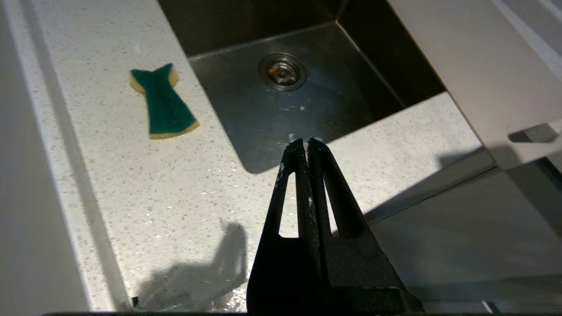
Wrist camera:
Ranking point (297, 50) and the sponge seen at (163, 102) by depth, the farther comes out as point (297, 50).
